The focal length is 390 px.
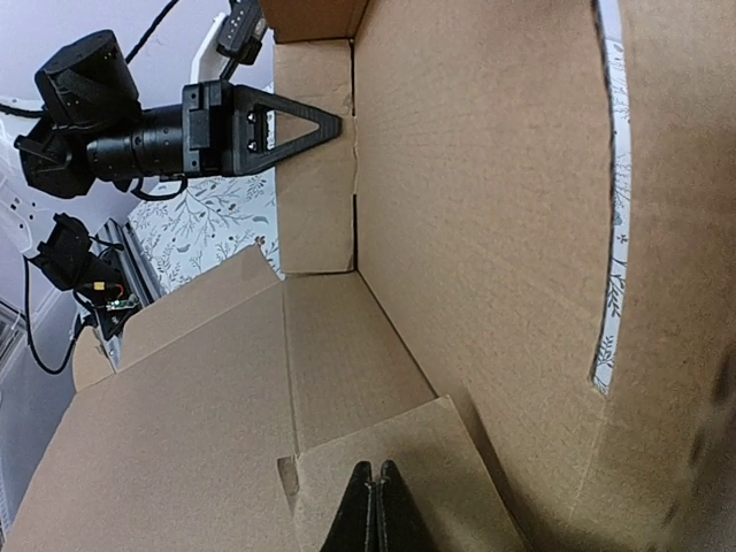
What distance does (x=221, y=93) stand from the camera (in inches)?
8.91

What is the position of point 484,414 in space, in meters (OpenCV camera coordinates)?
(0.034, 0.041, 0.107)

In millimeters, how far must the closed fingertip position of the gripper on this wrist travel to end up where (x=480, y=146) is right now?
90

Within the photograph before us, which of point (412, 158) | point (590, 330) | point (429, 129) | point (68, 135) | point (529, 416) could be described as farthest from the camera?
point (68, 135)

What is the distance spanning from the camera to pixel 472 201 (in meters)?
0.11

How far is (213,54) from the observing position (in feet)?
0.80

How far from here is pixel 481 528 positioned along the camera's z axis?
0.261 feet

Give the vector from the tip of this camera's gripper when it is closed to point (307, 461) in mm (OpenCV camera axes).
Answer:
(-20, 5, 17)

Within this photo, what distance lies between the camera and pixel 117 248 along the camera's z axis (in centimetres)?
56.4

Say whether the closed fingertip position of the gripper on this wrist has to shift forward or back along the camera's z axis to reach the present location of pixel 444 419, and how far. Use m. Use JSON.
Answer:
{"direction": "forward", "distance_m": 0.018}

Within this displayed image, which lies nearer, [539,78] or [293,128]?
[539,78]

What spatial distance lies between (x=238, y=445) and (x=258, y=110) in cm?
21.6

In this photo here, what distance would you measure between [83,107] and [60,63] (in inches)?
1.51

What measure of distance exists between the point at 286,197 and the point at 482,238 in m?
0.20

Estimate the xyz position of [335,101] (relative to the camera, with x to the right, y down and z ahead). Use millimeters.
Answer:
(-24, -122, 260)

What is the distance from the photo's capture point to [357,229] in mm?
292

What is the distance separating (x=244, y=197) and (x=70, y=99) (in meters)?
0.32

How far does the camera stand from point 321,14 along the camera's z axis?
19.7 cm

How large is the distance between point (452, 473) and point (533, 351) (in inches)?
1.64

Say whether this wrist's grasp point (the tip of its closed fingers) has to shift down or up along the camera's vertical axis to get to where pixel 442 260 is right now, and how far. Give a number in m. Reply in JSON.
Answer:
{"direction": "up", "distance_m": 0.057}

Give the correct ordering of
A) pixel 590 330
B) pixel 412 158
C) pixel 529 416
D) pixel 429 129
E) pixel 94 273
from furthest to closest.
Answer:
pixel 94 273, pixel 412 158, pixel 429 129, pixel 529 416, pixel 590 330

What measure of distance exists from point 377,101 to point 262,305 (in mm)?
156

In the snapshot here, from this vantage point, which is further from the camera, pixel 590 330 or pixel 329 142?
pixel 329 142

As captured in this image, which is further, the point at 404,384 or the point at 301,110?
the point at 301,110

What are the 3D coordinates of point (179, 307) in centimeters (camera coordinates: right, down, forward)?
(-16.0, 2.9, 30.5)

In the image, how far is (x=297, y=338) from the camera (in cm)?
21.8

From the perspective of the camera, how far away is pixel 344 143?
27.0cm
